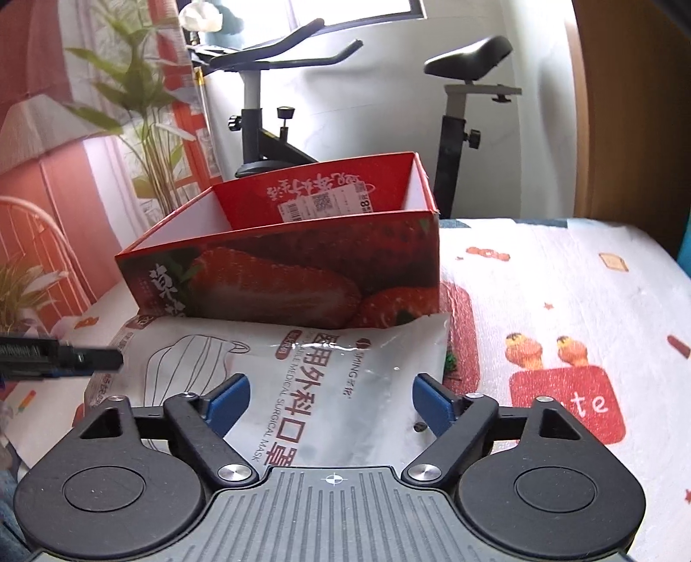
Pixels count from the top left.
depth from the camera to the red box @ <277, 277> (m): 0.246
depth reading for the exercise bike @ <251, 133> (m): 0.856
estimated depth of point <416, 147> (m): 0.992
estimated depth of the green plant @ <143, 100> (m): 0.533
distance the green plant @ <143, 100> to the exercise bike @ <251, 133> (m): 0.377
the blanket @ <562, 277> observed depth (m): 0.304
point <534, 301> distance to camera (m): 0.284
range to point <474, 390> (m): 0.223
